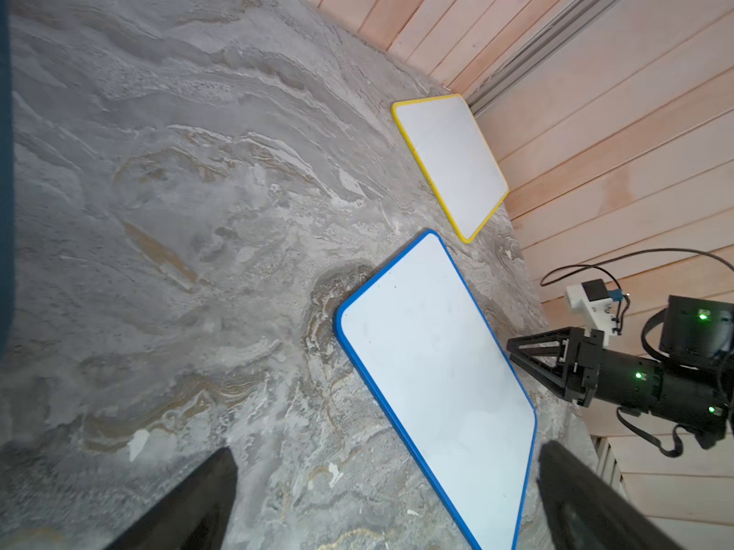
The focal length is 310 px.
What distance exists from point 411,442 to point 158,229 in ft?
0.783

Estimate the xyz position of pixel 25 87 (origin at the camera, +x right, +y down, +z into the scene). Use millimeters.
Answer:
(-179, -93, 177)

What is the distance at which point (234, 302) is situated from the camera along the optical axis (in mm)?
208

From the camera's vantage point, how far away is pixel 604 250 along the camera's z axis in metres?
0.561

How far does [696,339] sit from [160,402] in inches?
17.56

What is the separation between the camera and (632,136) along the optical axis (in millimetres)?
513

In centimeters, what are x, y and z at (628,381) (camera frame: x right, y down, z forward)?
(28.2, 10.8, 31.0)

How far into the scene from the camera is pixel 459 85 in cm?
62.5

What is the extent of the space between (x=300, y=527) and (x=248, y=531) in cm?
3.2

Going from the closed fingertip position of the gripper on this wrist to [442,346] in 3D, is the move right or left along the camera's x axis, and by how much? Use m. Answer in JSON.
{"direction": "right", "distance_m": 0.077}

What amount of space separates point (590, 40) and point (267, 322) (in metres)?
0.711

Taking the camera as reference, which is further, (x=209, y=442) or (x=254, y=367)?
(x=254, y=367)

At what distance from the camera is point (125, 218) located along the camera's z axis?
0.186 metres

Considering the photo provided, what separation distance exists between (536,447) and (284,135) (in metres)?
0.465

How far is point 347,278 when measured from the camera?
277 millimetres

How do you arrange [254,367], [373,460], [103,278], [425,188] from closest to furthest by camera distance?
[103,278] < [254,367] < [373,460] < [425,188]

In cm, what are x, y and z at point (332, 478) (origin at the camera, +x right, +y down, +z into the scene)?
(-2.3, 13.1, 21.2)

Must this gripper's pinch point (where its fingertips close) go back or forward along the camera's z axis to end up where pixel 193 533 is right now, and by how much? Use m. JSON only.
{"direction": "back", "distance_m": 0.019}

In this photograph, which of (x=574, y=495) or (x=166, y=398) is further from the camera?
(x=166, y=398)

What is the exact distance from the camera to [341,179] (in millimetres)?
312

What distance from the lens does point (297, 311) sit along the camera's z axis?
9.26 inches

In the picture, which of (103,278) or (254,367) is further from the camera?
(254,367)

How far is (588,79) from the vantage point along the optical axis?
0.544m

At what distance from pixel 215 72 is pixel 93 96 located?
0.295 ft

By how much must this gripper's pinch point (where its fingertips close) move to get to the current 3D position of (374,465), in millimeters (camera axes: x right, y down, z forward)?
(0, 86, 141)

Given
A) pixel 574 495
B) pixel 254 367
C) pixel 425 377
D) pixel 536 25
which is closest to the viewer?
pixel 574 495

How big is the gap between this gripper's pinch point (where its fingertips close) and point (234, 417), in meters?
0.128
